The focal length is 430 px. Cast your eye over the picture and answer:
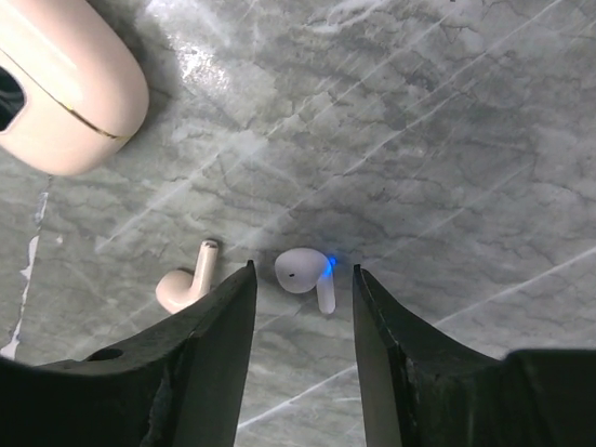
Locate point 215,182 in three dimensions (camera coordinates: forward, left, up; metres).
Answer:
(0.140, 0.027, 0.013)

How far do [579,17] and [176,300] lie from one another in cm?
14.7

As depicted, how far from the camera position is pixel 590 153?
0.401 ft

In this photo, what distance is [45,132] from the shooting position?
0.360ft

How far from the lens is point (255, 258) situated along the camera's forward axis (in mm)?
154

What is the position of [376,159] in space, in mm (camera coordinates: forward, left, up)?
(130, -24, 20)

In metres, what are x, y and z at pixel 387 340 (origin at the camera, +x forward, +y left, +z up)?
(0.083, -0.018, -0.023)

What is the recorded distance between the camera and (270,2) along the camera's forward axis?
0.362 feet

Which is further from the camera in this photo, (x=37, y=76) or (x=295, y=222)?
(x=295, y=222)

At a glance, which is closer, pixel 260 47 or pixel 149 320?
pixel 260 47

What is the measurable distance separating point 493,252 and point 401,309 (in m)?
0.06

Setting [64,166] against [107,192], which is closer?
[64,166]

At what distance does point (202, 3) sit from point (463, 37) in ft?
0.23

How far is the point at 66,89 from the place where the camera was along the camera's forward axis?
0.338ft

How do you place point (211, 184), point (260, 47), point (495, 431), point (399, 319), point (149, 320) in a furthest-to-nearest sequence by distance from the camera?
point (149, 320), point (211, 184), point (260, 47), point (399, 319), point (495, 431)

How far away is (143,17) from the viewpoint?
0.12 metres

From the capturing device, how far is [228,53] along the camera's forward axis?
11.8cm

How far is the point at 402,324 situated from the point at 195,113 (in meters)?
0.09

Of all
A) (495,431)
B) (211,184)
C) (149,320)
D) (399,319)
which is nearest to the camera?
(495,431)

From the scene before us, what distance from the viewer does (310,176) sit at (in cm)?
13.5

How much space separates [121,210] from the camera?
5.86 inches

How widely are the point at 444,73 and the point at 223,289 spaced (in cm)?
8.5

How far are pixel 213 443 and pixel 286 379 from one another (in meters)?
0.10
